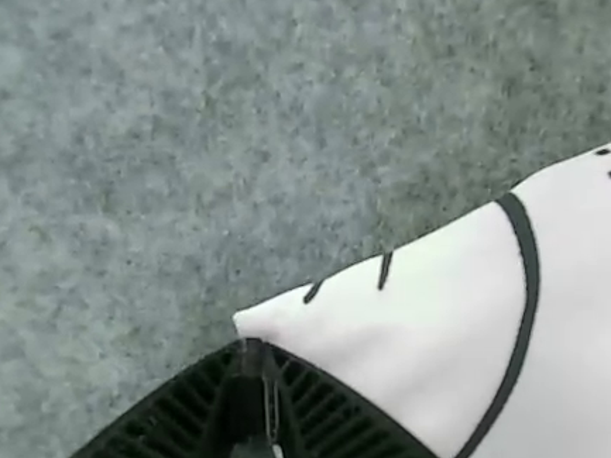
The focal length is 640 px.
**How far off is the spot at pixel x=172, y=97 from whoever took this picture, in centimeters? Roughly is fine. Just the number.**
12

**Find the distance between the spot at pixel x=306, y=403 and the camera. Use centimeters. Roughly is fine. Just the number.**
10

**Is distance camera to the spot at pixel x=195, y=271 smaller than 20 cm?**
yes

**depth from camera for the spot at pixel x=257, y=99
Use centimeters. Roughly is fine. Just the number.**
12

